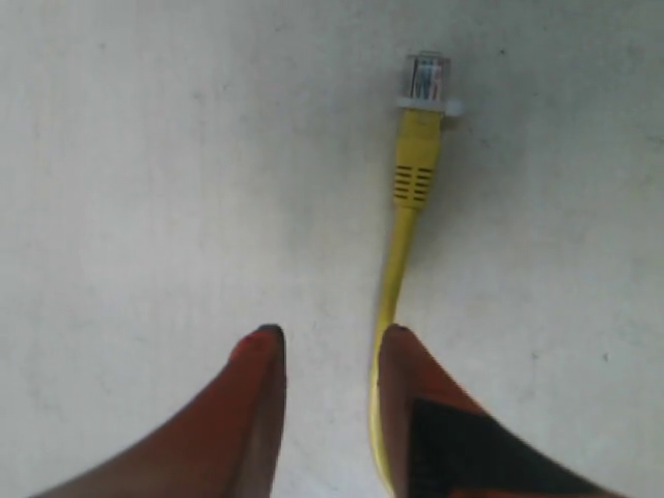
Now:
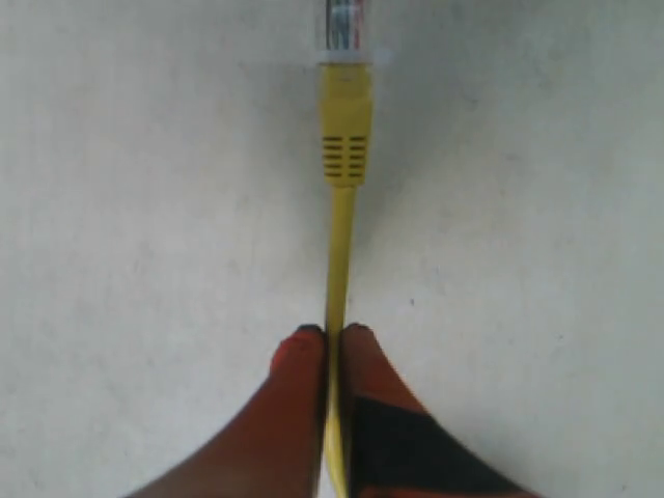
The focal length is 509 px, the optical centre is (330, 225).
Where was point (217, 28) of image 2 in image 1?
[384, 89]
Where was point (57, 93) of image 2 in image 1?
[242, 166]
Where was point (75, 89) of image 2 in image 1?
[257, 160]
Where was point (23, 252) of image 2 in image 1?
[215, 312]
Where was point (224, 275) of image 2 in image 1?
hidden
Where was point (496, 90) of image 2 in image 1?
out of view
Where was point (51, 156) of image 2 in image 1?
[237, 222]
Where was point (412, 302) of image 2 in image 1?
[608, 354]
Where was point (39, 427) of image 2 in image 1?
hidden
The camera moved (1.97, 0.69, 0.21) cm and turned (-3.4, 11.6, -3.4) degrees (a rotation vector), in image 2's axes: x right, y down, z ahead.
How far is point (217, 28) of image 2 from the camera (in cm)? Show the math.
In image 1: (384, 89)
Lens distortion: small
With the camera's turn undone = (384, 89) rotated by (3.4, -11.6, 3.4) degrees = (290, 57)
Parallax in x = 290 - 217 = 73 px
Pixels from centre = 290 - 330 = -40 px
Depth = (focal length * move right - pixels from centre * move ahead) / parallax = (509 * 1.97 - (-40) * 0.21) / 73 = (1002.73 - (-8.4)) / 73 = 1011.13 / 73 = 13.9 cm
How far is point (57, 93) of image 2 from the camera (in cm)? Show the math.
In image 1: (242, 166)
Lens distortion: small
With the camera's turn undone = (242, 166) rotated by (3.4, -11.6, 3.4) degrees = (134, 122)
Parallax in x = 134 - 57 = 77 px
Pixels from centre = 134 - 330 = -196 px
Depth = (focal length * move right - pixels from centre * move ahead) / parallax = (509 * 1.97 - (-196) * 0.21) / 77 = (1002.73 - (-41.16)) / 77 = 1043.89 / 77 = 13.6 cm
